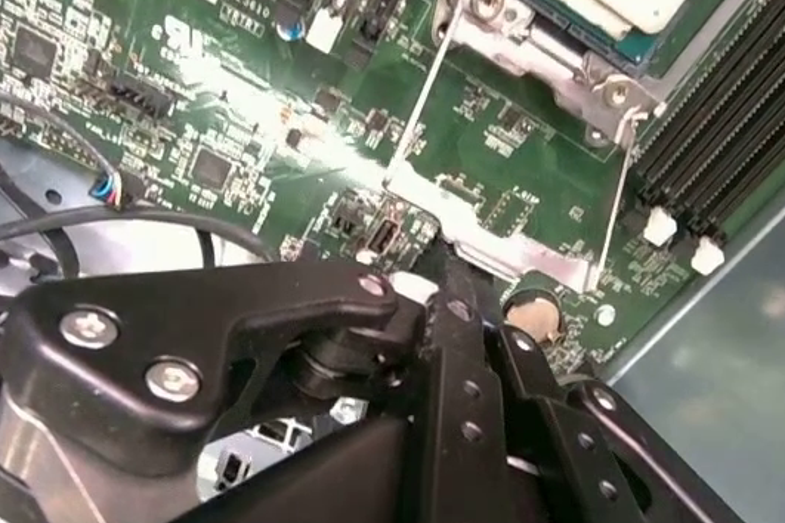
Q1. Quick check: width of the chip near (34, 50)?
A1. 1.2 cm

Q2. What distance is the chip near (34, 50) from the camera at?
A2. 17.1 cm

